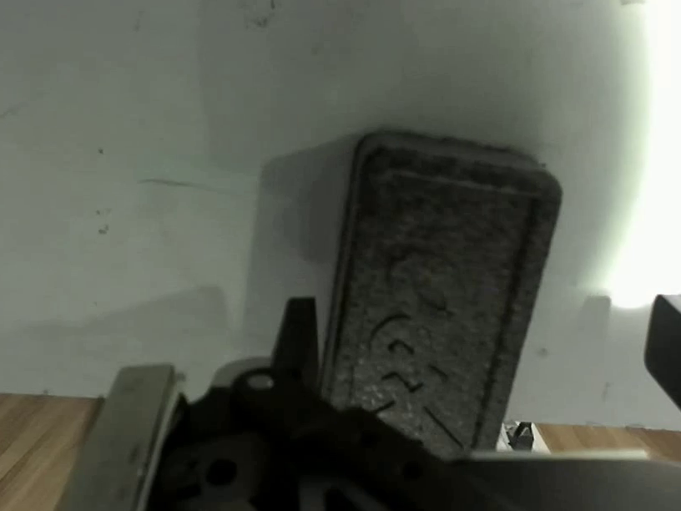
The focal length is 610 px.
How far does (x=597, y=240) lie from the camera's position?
0.178m

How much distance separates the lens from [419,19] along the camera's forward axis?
16.4cm

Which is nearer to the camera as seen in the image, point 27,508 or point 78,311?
point 78,311

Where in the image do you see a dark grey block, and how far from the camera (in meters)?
[443,263], 0.161 meters

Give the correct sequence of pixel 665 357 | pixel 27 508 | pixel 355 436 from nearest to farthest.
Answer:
pixel 355 436, pixel 665 357, pixel 27 508

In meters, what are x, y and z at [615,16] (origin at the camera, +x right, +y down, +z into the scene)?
(0.074, -0.065, 0.162)

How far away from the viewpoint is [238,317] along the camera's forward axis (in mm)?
188

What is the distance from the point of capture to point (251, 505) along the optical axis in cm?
11.6

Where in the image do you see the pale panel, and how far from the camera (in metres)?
[51,245], 0.184 metres

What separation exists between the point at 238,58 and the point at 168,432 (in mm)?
106

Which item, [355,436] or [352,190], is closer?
[355,436]

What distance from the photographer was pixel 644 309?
183mm

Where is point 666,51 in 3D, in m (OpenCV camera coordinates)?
(0.090, -0.056, 0.163)

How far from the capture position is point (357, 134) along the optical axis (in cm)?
17.2

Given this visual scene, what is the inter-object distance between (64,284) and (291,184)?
0.074 metres

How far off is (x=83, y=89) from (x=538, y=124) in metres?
0.126

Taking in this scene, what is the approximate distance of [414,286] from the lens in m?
0.163

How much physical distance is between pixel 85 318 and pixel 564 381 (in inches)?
5.85

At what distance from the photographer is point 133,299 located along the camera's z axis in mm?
187
